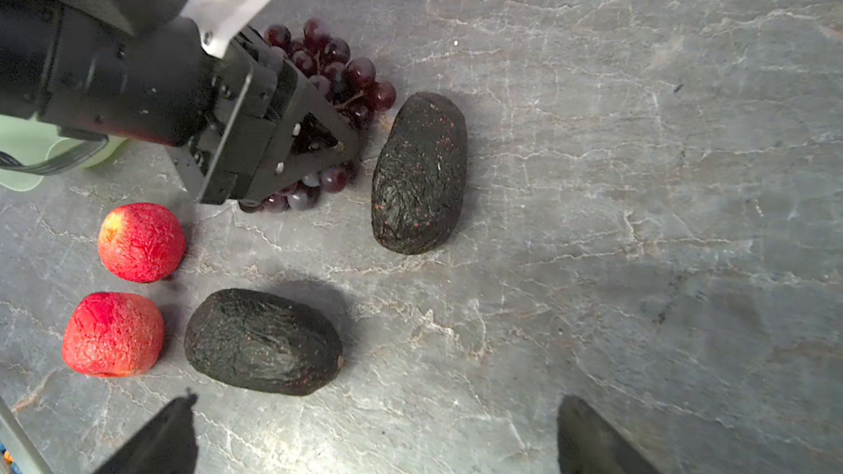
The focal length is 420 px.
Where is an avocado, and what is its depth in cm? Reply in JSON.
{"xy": [262, 342], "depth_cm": 21.2}
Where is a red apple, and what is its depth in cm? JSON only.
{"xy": [141, 238], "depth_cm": 28.1}
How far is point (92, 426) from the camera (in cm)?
29.0
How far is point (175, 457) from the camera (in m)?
0.085
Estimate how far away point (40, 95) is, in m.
0.151
